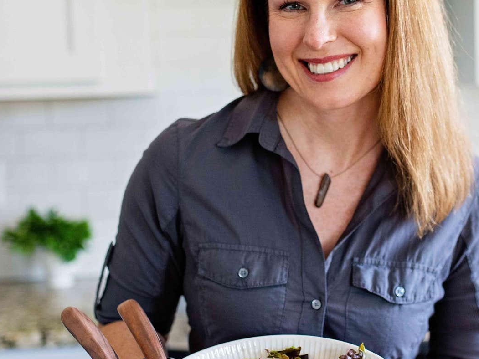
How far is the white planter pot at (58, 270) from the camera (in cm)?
212.3
